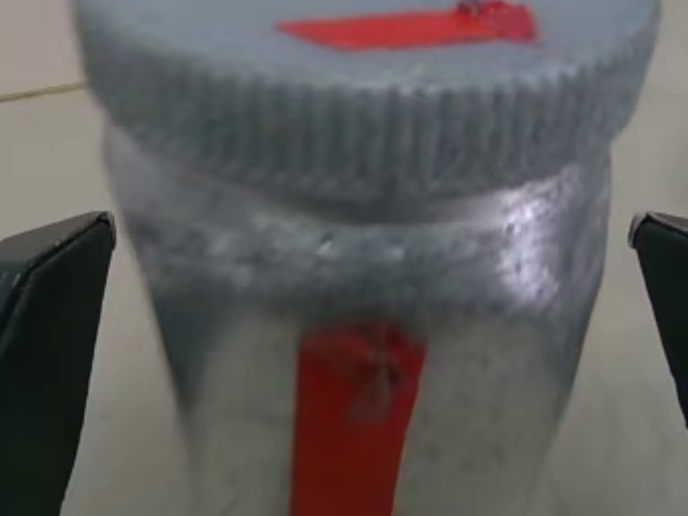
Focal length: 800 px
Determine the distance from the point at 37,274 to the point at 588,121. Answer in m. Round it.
0.05 m
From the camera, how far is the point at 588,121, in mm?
62 mm
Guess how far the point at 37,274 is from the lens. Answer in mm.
74 mm
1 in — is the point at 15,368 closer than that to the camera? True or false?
False
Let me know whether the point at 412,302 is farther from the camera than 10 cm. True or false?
False
